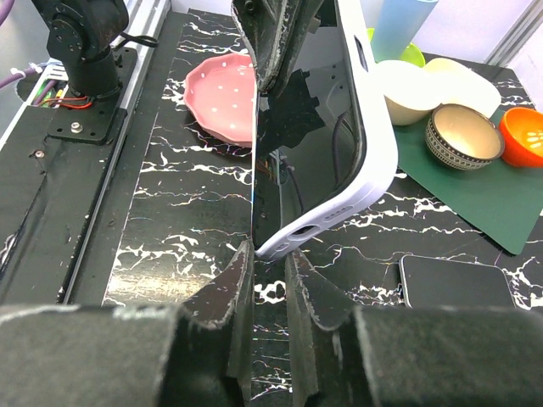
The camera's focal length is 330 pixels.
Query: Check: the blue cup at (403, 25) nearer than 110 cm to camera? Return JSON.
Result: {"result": true}
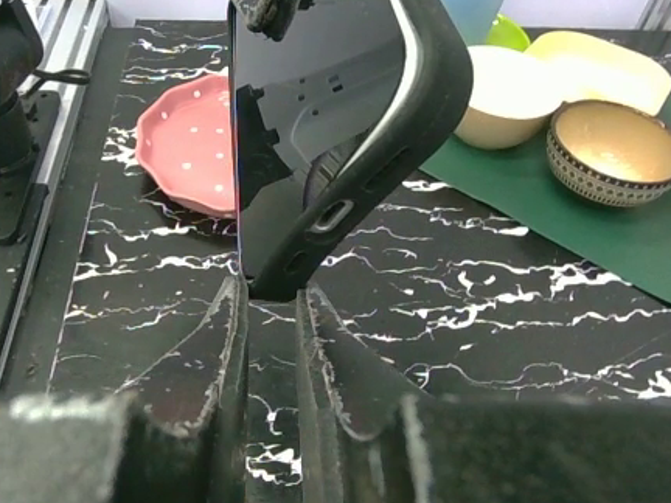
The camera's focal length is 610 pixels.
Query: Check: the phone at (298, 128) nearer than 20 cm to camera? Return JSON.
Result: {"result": true}
